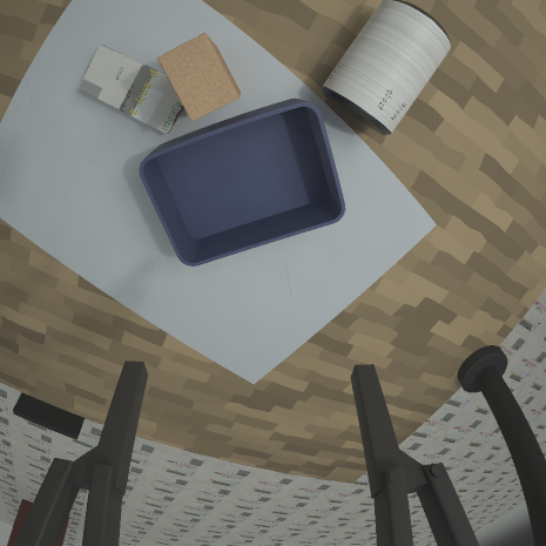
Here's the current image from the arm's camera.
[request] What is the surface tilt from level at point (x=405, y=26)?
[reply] Roughly 26 deg
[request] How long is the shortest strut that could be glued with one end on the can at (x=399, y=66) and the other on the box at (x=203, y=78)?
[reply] Roughly 7.1 centimetres
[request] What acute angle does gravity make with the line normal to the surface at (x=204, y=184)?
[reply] Roughly 0 deg
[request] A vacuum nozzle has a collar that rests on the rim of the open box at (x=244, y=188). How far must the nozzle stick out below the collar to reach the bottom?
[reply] Roughly 5.5 centimetres
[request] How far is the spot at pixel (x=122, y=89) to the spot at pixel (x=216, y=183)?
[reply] Roughly 13.2 centimetres
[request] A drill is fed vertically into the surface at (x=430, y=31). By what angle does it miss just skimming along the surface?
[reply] Roughly 87 deg
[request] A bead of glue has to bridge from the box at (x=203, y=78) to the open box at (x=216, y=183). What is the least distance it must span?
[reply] Roughly 1.6 centimetres
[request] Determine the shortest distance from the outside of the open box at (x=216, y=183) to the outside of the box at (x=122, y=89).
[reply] Roughly 0.8 centimetres
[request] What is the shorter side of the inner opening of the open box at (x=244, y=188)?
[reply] Roughly 10.6 centimetres
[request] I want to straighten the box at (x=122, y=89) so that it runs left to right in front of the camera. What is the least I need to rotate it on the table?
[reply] Roughly 34 deg
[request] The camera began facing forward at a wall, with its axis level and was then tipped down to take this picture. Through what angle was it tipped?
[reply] Roughly 60 deg
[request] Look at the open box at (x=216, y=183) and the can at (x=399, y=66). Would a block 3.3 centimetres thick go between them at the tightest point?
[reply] No
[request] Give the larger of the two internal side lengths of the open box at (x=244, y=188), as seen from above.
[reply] Roughly 15.4 centimetres
